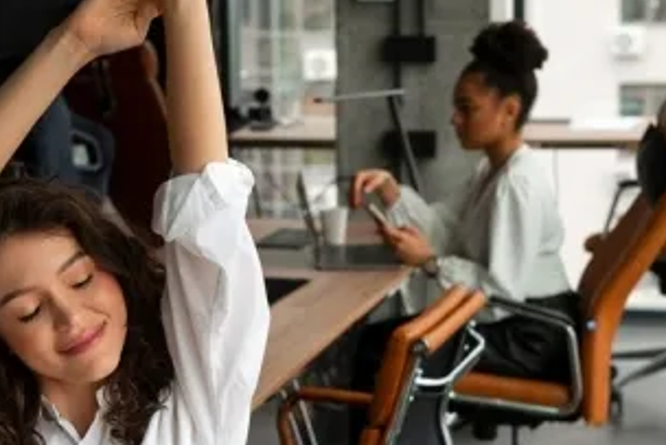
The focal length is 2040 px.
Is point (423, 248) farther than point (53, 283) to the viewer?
Yes

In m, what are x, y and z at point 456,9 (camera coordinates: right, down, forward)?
(0.41, -0.70, 6.78)

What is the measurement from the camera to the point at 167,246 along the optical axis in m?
2.29

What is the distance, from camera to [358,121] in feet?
22.7

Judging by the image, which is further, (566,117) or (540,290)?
(566,117)

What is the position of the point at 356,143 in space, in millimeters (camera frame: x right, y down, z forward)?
(78, -268, 6939)

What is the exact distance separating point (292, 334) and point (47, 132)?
102 inches

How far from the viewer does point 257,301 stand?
7.46 ft

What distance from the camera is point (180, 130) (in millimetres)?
2221

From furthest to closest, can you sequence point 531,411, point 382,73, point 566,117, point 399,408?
point 566,117 > point 382,73 > point 531,411 > point 399,408

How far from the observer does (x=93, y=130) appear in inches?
305

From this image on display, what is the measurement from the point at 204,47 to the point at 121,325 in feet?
1.15

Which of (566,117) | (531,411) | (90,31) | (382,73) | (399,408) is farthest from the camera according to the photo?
(566,117)

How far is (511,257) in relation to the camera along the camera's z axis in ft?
16.9

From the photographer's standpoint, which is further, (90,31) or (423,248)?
(423,248)

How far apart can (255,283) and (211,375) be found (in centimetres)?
13

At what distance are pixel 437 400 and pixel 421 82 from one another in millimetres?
2706

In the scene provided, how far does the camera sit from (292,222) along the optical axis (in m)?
5.98

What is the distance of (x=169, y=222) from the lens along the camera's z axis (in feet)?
7.26

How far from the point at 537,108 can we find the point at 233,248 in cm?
640

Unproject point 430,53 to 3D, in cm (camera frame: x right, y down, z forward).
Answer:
(33, -56, 681)

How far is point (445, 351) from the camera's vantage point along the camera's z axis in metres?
4.66

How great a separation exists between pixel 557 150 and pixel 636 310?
916mm
